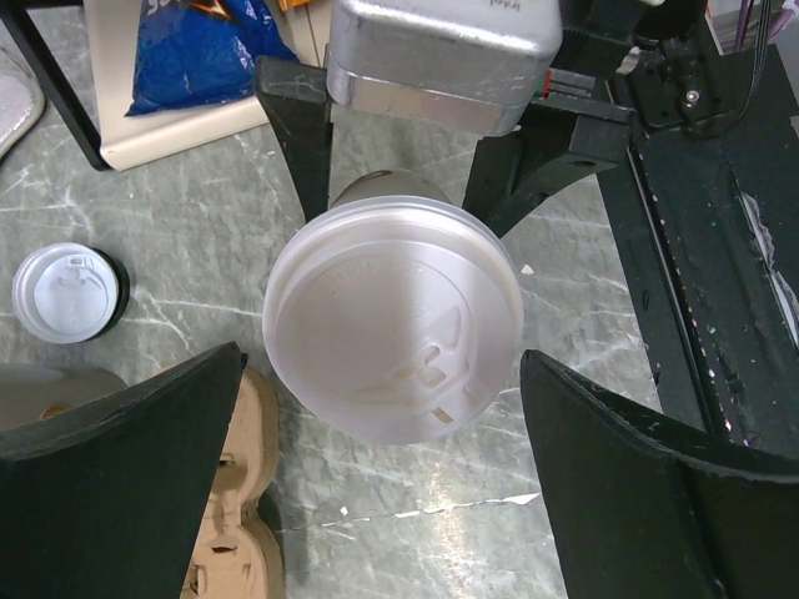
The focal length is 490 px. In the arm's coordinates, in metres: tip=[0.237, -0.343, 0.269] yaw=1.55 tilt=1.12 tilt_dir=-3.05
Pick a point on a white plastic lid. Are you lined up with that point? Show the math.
White plastic lid: at (395, 315)
Going straight down, the gripper lands at: (388, 365)
Offset right in the picture ≈ 0.005 m
Offset up in the picture ≈ 0.015 m
Picture right, in the arm's axes = (cos(yaw), sin(yaw)) = (cos(1.55), sin(1.55)) = (0.021, 1.000)
Picture up, in the arm's axes = (-sin(yaw), cos(yaw)) = (-1.000, 0.021)
Move = offset right · picture right + offset up · picture up = 0.005 · (0.021, 1.000) + 0.015 · (-1.000, 0.021) = (-0.015, 0.005) m
New position = tip + move = (0.237, -0.343) + (-0.015, 0.005) = (0.222, -0.338) m
Length of the move = √((-0.015)² + 0.005²) = 0.016 m
Lined up (within 0.02 m)? 0.016 < 0.02, so yes
